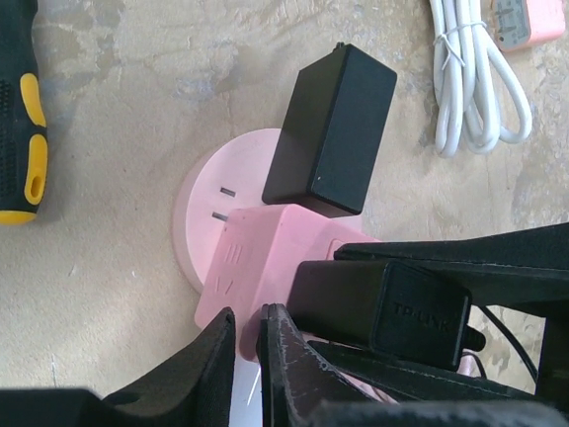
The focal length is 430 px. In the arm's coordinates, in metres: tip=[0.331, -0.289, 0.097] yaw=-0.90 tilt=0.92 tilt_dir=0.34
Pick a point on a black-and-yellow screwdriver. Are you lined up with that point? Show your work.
Black-and-yellow screwdriver: pixel (6, 147)
Going straight down, the gripper lands at: (202, 289)
Offset right in the image ≈ -0.083 m
Offset up in the image ≈ 0.059 m
Image right, in the arm's axes = (cos(yaw), sin(yaw)) = (cos(-0.90), sin(-0.90)) = (0.622, -0.783)
Image up, in the arm's axes = (-sin(yaw), cos(yaw)) = (0.783, 0.622)
Move = offset right × image right + offset up × image up = -0.083 × (0.622, -0.783) + 0.059 × (0.783, 0.622) = (-0.005, 0.102) m
New position = tip + move = (0.331, -0.289) + (-0.005, 0.102) = (0.326, -0.187) m
Length of the move = √((-0.005)² + 0.102²) = 0.102 m
Lined up (within 0.02 m)? 0.102 ≥ 0.02, so no
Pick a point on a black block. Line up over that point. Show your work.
Black block: pixel (338, 111)
Going straight down, the gripper lands at: (202, 289)
Offset right in the image ≈ 0.042 m
Offset up in the image ≈ 0.080 m
Image right, in the arm's axes = (cos(yaw), sin(yaw)) = (cos(-0.90), sin(-0.90)) = (0.622, -0.783)
Image up, in the arm's axes = (-sin(yaw), cos(yaw)) = (0.783, 0.622)
Move = offset right × image right + offset up × image up = 0.042 × (0.622, -0.783) + 0.080 × (0.783, 0.622) = (0.089, 0.017) m
New position = tip + move = (0.331, -0.289) + (0.089, 0.017) = (0.420, -0.272) m
Length of the move = √(0.089² + 0.017²) = 0.091 m
Lined up to begin with (within 0.02 m)? 0.091 ≥ 0.02, so no
